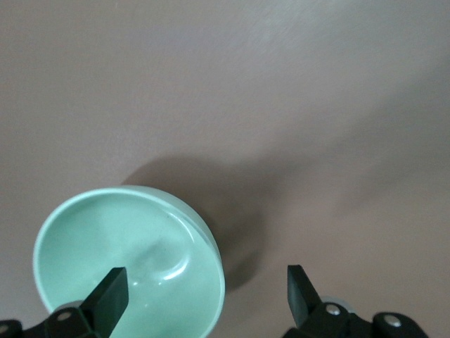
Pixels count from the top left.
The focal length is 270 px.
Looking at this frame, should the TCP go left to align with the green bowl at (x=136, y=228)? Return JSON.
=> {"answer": true}
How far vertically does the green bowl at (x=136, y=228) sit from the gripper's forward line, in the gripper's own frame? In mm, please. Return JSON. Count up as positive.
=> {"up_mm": 9}
